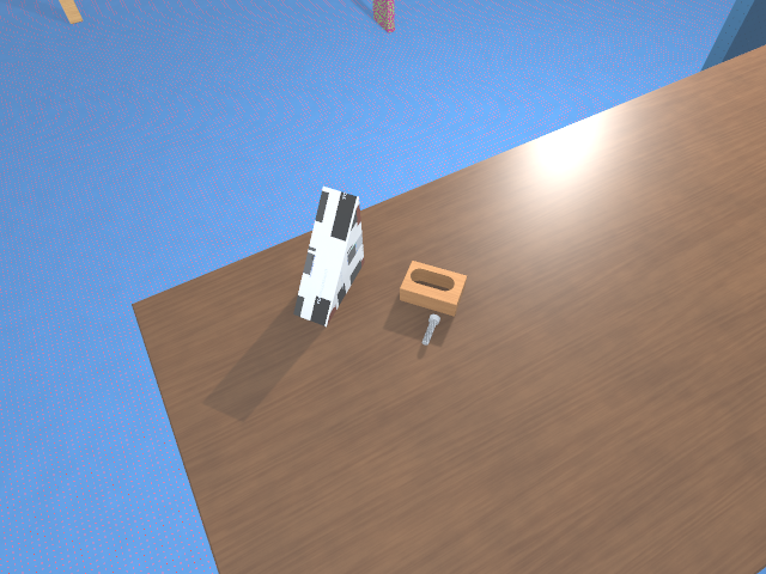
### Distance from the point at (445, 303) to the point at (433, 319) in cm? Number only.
2.4

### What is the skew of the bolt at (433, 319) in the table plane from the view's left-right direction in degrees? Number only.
69

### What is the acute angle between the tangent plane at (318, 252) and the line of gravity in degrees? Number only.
42

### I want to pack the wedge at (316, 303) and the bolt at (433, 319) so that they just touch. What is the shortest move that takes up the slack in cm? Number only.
10.9

